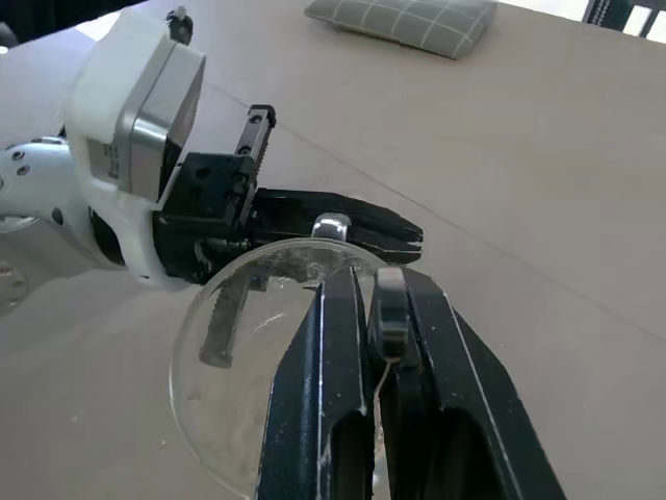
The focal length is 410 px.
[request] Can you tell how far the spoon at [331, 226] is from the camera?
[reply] 0.170 meters
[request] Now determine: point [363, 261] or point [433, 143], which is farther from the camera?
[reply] Point [433, 143]
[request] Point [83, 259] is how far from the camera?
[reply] 0.211 meters
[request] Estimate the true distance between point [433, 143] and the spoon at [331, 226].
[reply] 0.233 meters
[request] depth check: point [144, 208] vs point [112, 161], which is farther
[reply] Point [144, 208]
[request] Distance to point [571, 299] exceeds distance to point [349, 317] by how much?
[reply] 0.183 meters
